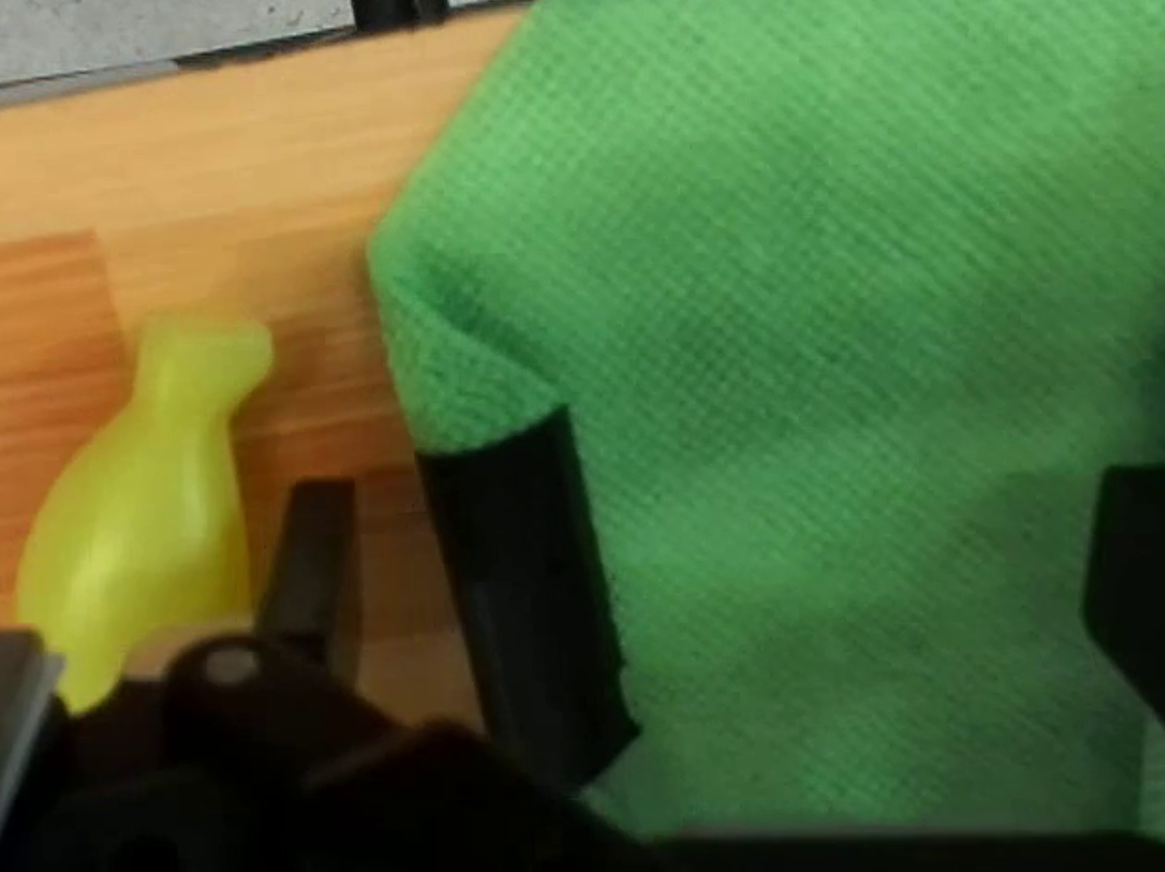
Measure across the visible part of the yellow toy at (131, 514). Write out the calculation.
True size ≈ 2.4 cm
Edges: (41, 507), (243, 523)
Apparent size = √((243 − 41)² + (523 − 507)²) = 203 px
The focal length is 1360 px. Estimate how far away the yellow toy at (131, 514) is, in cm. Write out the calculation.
Depth = focal length × true size / apparent size = 1360 × 2.4 / 203 = 16.1 cm
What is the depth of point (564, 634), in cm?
17.0
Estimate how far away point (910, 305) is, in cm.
16.6
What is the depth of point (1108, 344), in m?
0.17
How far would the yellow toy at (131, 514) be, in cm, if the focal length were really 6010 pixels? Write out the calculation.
Depth = focal length × true size / apparent size = 6010 × 2.4 / 203 = 71.1 cm
